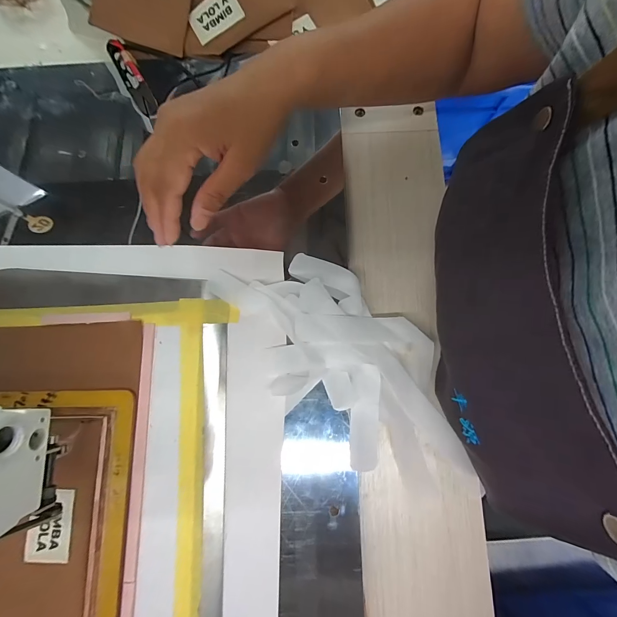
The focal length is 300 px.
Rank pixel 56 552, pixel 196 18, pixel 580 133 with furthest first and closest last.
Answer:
pixel 196 18 > pixel 56 552 > pixel 580 133

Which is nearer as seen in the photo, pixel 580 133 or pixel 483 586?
pixel 580 133

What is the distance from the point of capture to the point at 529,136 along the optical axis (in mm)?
181

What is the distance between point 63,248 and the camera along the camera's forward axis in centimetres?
31.6

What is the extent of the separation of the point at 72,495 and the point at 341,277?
31.4cm

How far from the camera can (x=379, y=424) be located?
0.923ft

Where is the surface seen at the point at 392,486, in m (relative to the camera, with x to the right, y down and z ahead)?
(0.078, 0.165, 0.278)

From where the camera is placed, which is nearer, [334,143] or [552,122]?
[552,122]

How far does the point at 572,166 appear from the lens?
166 mm

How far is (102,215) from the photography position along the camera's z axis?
42.31 inches

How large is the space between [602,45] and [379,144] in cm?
20.5

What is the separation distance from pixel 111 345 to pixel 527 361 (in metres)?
0.344

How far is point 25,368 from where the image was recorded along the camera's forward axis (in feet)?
0.973

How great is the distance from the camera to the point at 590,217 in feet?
0.529

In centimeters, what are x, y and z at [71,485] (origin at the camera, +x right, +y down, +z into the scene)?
(-21.3, 16.0, 27.0)

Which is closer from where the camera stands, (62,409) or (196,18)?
(62,409)

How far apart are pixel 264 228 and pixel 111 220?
39.02 inches

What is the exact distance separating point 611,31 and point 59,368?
474 millimetres

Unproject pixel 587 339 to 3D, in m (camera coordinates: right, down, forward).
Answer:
(0.151, 0.017, 0.162)

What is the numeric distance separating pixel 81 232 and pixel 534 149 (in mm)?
1310

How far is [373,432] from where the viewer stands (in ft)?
0.920

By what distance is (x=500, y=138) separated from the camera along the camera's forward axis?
196mm

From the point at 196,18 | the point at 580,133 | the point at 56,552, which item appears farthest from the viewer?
the point at 196,18
